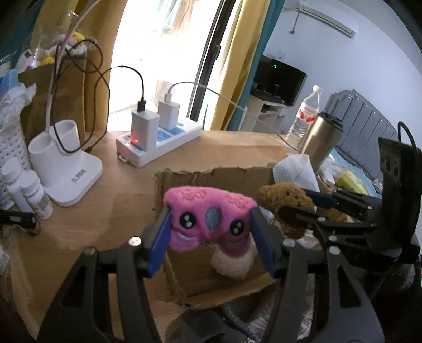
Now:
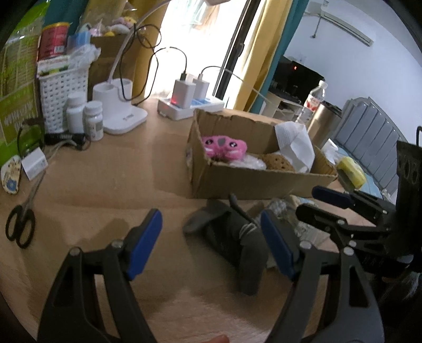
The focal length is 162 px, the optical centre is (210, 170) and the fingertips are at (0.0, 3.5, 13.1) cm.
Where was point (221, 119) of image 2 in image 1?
[198, 177]
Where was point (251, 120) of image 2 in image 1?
[241, 169]
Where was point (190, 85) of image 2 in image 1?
[152, 118]
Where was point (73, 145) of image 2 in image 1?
[23, 231]
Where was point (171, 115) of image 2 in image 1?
[133, 161]
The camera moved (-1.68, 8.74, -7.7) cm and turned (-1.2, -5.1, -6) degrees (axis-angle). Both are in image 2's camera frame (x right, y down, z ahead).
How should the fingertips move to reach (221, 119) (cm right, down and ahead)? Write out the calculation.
Match in image 1: (198, 177)
Lens distortion: small
Corrected for the turn = (198, 177) rotated by (1.2, 5.1, 6) degrees = (212, 173)
Parallax in y = 173 - 119 = 54 px
Pixels from centre = 173 - 170 = 3 px
Depth = (focal length * move down - pixels from centre * move ahead) / parallax = (162 * 8.74 - 3 * (-7.7)) / 54 = (1415.88 - (-23.1)) / 54 = 1438.98 / 54 = 26.6 cm
Right of the camera ~ 2.0 cm
Down from the camera ~ -8.7 cm
From the fingertips = (right, down, depth) - fingertips = (2.0, -8.7, 26.6) - (0.0, 3.5, 13.1) = (2.0, -12.2, 13.5) cm
If I closed now, would that point be between the fingertips? no
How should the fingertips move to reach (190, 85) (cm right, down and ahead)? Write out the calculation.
Match in image 1: (152, 118)
Lens distortion: too large to triangulate
Estimated depth ~ 29.5 cm
Right of the camera ~ -3.9 cm
Down from the camera ~ -17.4 cm
From the fingertips = (right, down, depth) - fingertips = (-3.9, -17.4, 29.5) - (0.0, 3.5, 13.1) = (-3.9, -20.9, 16.4) cm
If I closed now, would that point be between the fingertips? no
